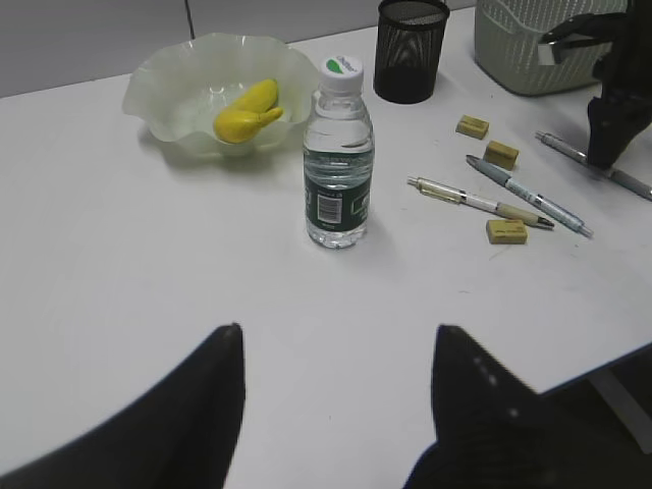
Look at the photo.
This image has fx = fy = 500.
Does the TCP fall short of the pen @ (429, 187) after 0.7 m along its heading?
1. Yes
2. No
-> 2.
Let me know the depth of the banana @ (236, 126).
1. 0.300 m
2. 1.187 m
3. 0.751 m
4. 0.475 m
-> 4.
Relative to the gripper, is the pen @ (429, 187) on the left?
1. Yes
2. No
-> 2.
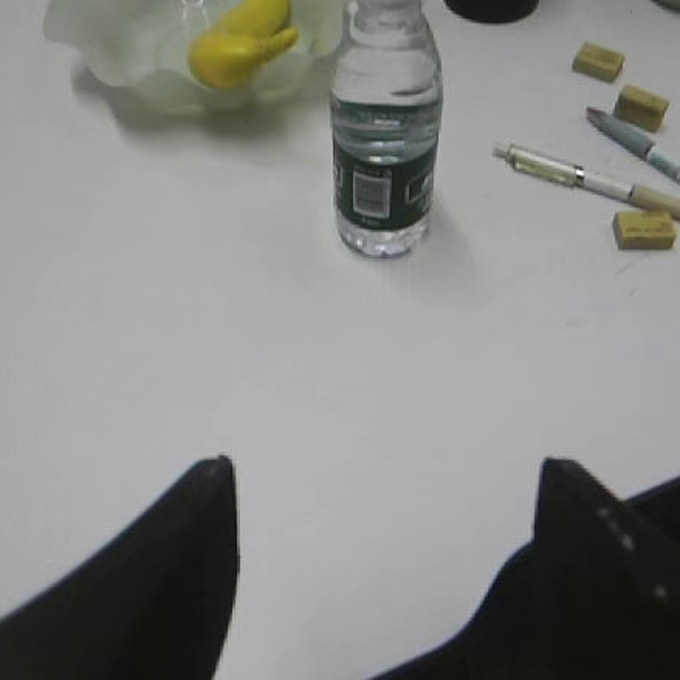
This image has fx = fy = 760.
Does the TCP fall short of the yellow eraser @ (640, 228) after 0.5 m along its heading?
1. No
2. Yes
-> 1.
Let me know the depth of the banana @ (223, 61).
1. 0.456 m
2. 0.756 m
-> 1.
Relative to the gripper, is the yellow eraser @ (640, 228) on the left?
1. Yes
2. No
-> 2.
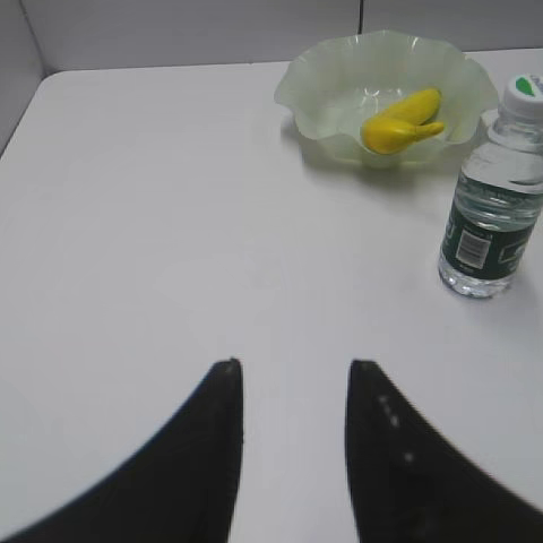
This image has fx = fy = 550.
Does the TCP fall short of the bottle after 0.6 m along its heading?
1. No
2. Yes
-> 1.
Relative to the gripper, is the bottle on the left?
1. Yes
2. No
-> 2.
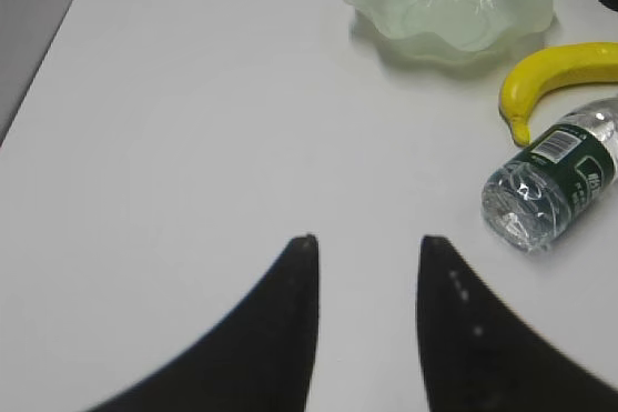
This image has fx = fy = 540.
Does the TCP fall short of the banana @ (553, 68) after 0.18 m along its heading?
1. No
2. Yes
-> 2.
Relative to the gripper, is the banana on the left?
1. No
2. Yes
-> 1.
